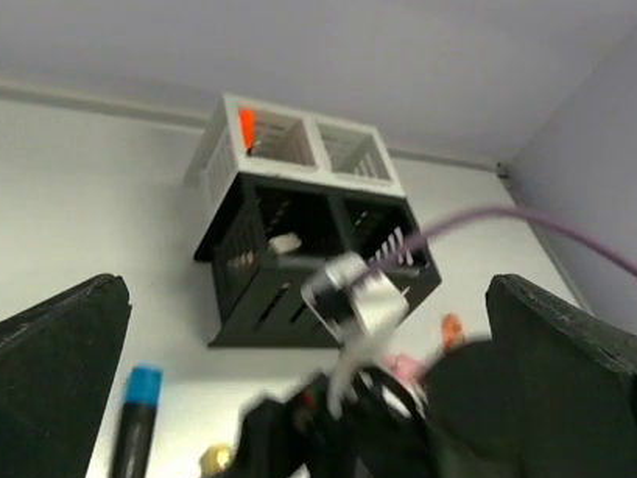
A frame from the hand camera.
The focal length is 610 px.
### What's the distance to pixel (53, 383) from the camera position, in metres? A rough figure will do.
Around 0.11 m.

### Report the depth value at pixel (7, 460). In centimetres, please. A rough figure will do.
Around 10 cm.

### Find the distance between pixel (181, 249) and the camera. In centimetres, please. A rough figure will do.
Around 62 cm.

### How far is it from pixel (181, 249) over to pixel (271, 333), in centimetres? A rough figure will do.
Around 13 cm.

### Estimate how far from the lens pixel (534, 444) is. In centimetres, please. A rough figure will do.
Around 12 cm.

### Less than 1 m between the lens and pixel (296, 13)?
Yes.

